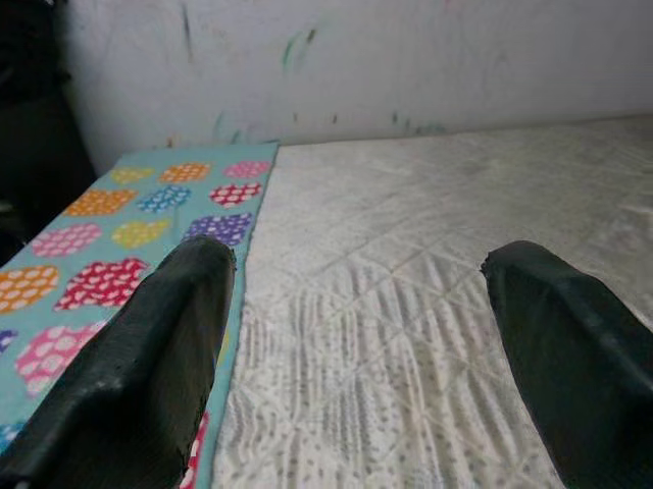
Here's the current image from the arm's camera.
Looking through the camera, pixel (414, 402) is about 47.9cm away.
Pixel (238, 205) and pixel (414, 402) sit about 65.4cm from each other.
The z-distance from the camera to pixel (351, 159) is 119.9cm.
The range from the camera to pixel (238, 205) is 97.9cm.
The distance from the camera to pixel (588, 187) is 93.3cm.
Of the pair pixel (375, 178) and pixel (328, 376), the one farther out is pixel (375, 178).
